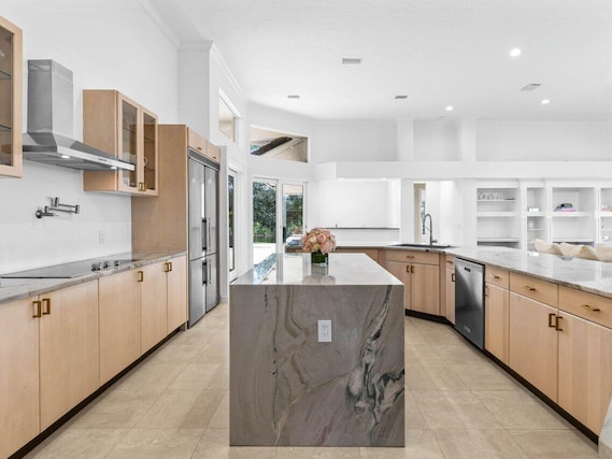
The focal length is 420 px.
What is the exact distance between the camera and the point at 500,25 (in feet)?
15.1

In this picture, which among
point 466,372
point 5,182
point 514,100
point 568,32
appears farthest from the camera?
point 514,100

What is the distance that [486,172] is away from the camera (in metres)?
8.21

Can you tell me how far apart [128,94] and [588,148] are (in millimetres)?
8899

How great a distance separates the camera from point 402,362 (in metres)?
2.22

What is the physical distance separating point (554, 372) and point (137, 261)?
3024mm

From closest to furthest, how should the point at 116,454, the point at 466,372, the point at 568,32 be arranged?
the point at 116,454
the point at 466,372
the point at 568,32

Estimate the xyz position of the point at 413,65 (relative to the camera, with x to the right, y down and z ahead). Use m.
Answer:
(1.47, -2.25, 5.75)

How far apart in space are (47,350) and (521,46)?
224 inches

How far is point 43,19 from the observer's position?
2.93m

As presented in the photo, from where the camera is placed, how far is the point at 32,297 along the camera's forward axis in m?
2.04

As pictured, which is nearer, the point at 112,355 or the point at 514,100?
the point at 112,355

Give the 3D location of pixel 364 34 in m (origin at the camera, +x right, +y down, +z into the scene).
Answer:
(0.67, -2.24, 4.86)

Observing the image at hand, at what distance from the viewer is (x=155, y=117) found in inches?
164

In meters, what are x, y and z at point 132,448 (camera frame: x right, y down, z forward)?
(-0.91, 1.15, 2.22)

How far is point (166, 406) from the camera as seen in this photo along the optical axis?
8.91 ft

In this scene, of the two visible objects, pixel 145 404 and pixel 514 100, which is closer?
pixel 145 404

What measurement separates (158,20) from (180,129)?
4.39 feet

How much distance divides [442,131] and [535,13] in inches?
178

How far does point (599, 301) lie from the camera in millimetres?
2207

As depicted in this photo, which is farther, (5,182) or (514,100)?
(514,100)

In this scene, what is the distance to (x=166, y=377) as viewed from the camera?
127 inches

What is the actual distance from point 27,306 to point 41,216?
109 centimetres
